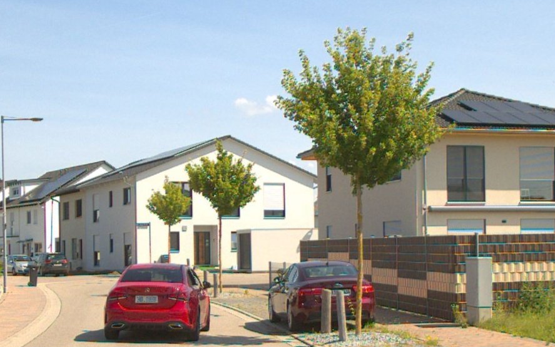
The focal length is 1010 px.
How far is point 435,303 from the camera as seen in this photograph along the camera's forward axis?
23665 mm

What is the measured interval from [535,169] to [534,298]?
19.4 metres

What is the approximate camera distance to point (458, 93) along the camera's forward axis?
4546 cm

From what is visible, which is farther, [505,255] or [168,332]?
[505,255]

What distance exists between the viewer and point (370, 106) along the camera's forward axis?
19233mm

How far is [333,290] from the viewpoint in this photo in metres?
20.9

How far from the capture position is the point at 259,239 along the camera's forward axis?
61.9 m

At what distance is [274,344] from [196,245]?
48.0m

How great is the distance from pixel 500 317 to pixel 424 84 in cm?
556

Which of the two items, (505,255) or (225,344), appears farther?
(505,255)

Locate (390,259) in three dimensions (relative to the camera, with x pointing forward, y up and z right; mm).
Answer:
(27386, -2211, 3052)

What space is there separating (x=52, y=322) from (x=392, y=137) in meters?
9.61

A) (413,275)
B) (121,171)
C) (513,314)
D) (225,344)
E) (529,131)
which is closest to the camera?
(225,344)

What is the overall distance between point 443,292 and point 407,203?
17.0 meters

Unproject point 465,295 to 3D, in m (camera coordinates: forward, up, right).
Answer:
(22.19, -2.55, 4.09)

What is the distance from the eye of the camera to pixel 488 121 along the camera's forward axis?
40.5 m

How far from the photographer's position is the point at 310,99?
19.0 m

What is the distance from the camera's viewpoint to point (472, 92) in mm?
45803

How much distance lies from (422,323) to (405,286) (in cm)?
409

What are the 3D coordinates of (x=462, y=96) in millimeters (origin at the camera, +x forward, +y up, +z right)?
(45328, 3207, 8087)

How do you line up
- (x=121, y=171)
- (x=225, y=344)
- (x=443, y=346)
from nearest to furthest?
(x=443, y=346) → (x=225, y=344) → (x=121, y=171)

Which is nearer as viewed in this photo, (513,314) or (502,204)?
(513,314)

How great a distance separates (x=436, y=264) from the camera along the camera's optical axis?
77.3 ft
